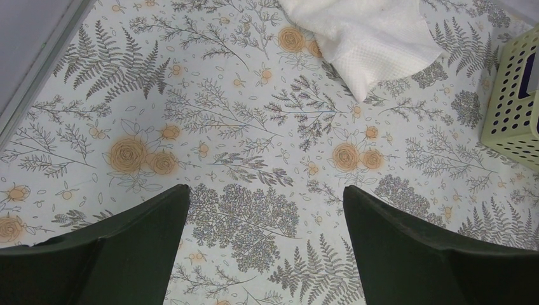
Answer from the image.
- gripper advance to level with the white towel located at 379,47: 24 centimeters
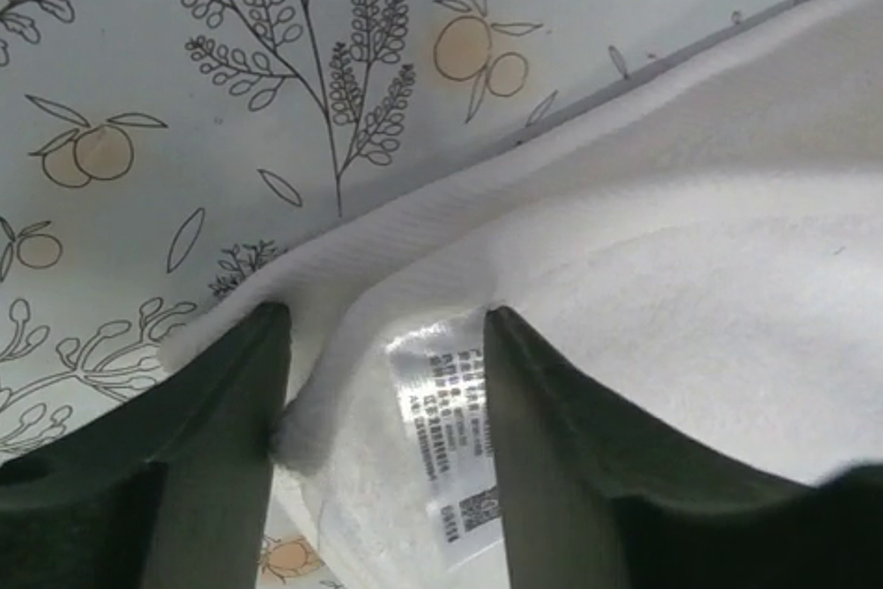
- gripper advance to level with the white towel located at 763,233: 3 centimeters
